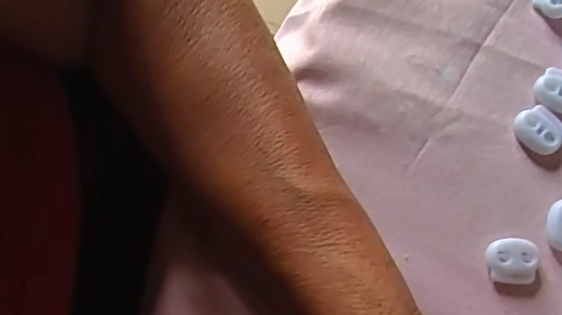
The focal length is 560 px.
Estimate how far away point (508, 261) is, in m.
0.235
